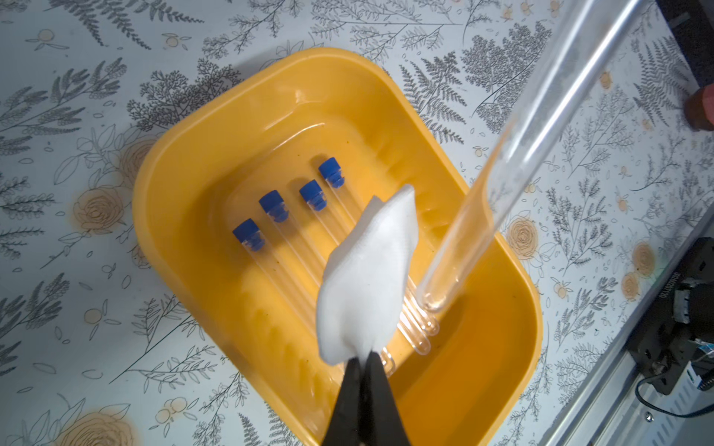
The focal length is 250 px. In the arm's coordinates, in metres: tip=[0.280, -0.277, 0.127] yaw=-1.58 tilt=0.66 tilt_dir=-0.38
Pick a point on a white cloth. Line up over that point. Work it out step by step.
White cloth: pixel (360, 298)
Going straight down, the gripper lands at: (323, 309)
Offset right in the picture: about -0.002 m
Offset up in the picture: about 0.024 m
Picture right, in the arm's axes = (cos(yaw), sin(yaw)) = (cos(-1.58), sin(-1.58)) = (-0.009, -1.000)
Picture up, in the arm's axes = (-sin(yaw), cos(yaw)) = (1.000, -0.009)
Move = offset right * picture right + offset up * picture up = -0.002 * (-0.009, -1.000) + 0.024 * (1.000, -0.009) = (0.024, 0.002) m
Goal = tip + move = (0.280, -0.277) + (0.024, 0.002) = (0.304, -0.275) m
Length of the move = sqrt(0.024^2 + 0.002^2) = 0.024 m
Lined up already (within 0.02 m)? 0.024 >= 0.02, so no
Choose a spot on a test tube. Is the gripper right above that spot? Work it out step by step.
Test tube: pixel (331, 171)
Going straight down, the gripper lands at: (323, 309)
Offset right in the picture: about 0.001 m
Offset up in the picture: about 0.100 m
Picture right, in the arm's axes = (cos(yaw), sin(yaw)) = (cos(-1.58), sin(-1.58)) = (-0.009, -1.000)
Picture up, in the arm's axes = (-sin(yaw), cos(yaw)) = (1.000, -0.009)
Move = offset right * picture right + offset up * picture up = 0.001 * (-0.009, -1.000) + 0.100 * (1.000, -0.009) = (0.100, -0.002) m
Goal = tip + move = (0.280, -0.277) + (0.100, -0.002) = (0.380, -0.279) m
Length of the move = sqrt(0.100^2 + (-0.002)^2) = 0.100 m
Lined up (within 0.02 m)? 0.100 >= 0.02, so no
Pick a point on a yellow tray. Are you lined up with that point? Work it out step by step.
Yellow tray: pixel (323, 106)
Going straight down, the gripper lands at: (323, 309)
Offset right in the picture: about -0.006 m
Offset up in the picture: about 0.145 m
Picture right, in the arm's axes = (cos(yaw), sin(yaw)) = (cos(-1.58), sin(-1.58)) = (-0.009, -1.000)
Picture up, in the arm's axes = (-sin(yaw), cos(yaw)) = (1.000, -0.009)
Move = offset right * picture right + offset up * picture up = -0.006 * (-0.009, -1.000) + 0.145 * (1.000, -0.009) = (0.145, 0.005) m
Goal = tip + move = (0.280, -0.277) + (0.145, 0.005) = (0.425, -0.272) m
Length of the move = sqrt(0.145^2 + 0.005^2) = 0.145 m
Lined up (within 0.02 m)? 0.145 >= 0.02, so no
